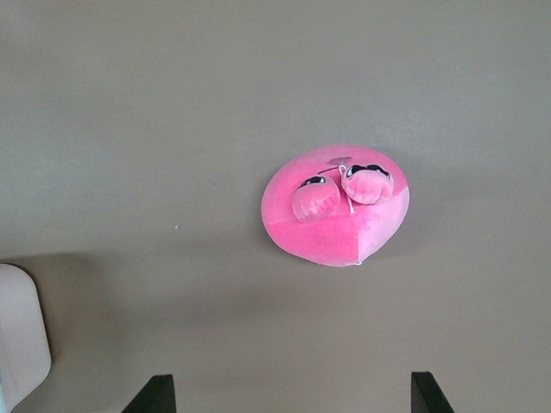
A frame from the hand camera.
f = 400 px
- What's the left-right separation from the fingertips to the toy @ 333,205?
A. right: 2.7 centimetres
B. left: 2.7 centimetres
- A. right: 2.7 centimetres
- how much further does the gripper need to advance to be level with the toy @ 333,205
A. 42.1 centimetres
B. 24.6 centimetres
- B. 24.6 centimetres
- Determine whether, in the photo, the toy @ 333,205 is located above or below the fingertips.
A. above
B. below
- A. above
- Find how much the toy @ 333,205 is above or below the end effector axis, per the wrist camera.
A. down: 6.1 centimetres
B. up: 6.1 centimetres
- B. up: 6.1 centimetres
